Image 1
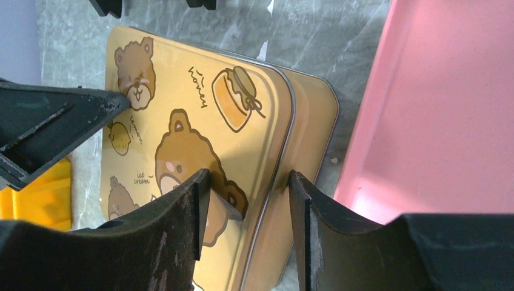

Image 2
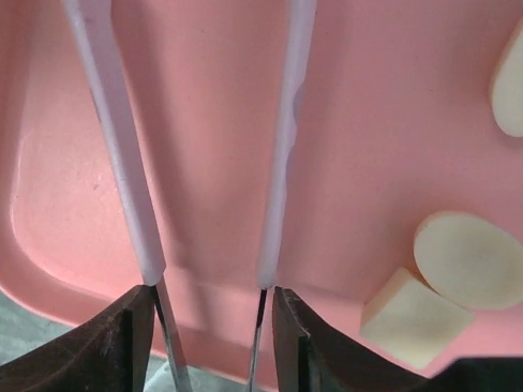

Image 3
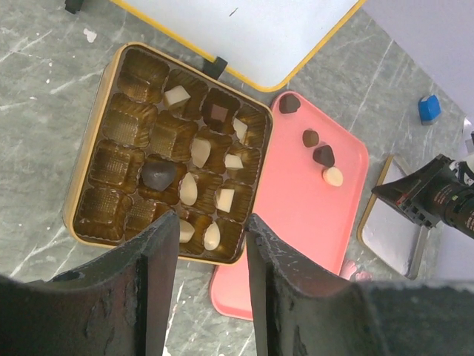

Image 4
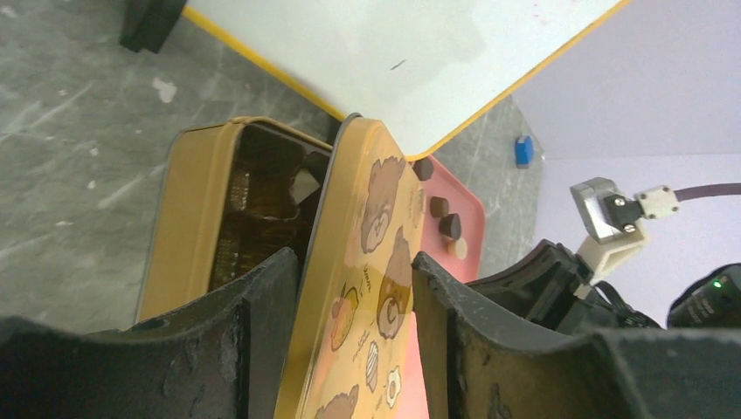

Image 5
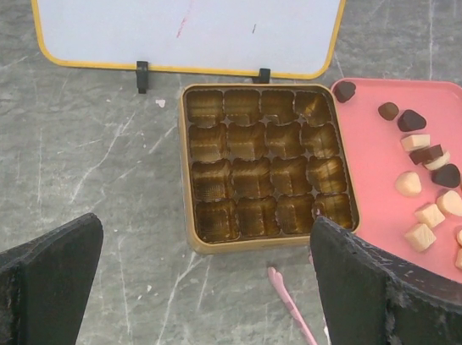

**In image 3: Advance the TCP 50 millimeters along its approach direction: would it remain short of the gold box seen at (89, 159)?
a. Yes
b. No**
a

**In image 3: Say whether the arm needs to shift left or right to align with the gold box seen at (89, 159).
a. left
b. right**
a

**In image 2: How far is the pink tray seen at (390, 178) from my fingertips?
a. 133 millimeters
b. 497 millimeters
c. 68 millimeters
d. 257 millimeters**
c

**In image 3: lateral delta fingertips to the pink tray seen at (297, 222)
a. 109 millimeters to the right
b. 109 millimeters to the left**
a

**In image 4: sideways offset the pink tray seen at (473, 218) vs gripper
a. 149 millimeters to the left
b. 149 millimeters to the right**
b

